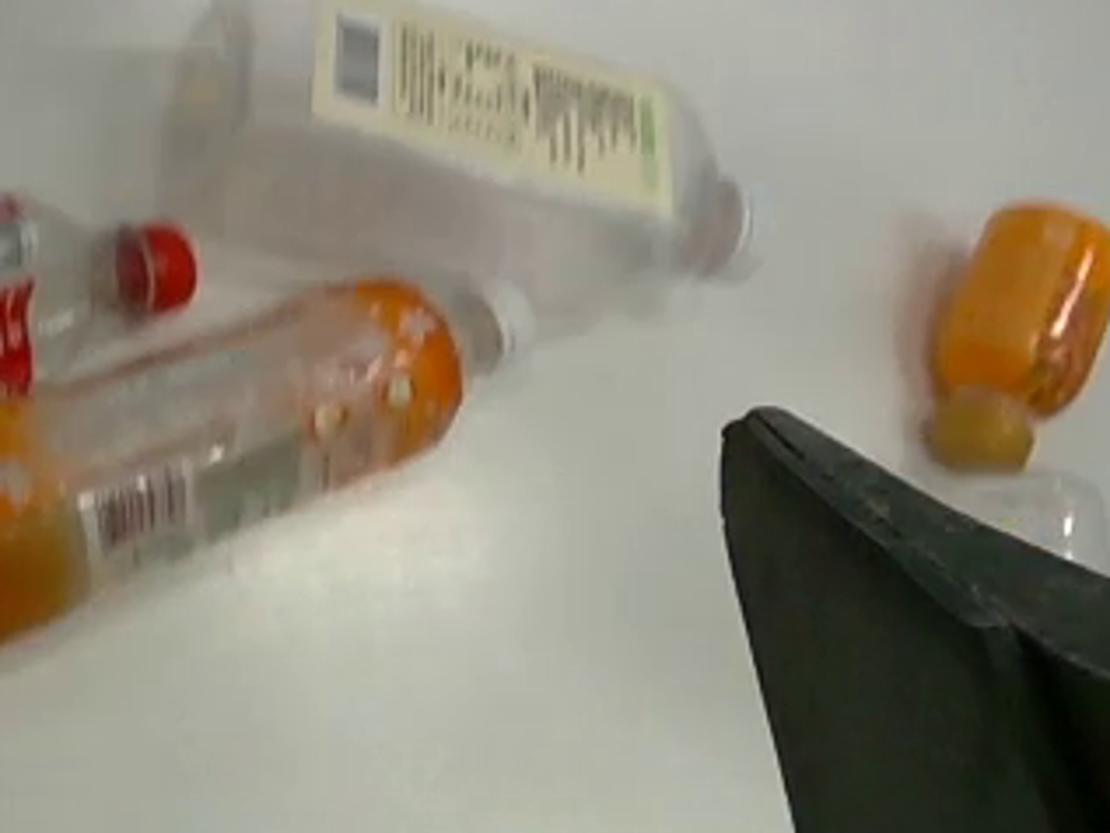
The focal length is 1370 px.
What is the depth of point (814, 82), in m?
0.657
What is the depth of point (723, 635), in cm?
51.8
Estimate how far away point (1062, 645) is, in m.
0.077
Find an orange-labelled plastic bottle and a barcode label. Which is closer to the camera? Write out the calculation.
Orange-labelled plastic bottle: at (1020, 334), depth ≈ 58.6 cm
Barcode label: at (358, 64), depth ≈ 43.1 cm
Compare the depths: 43.1 < 58.6
Closer: barcode label
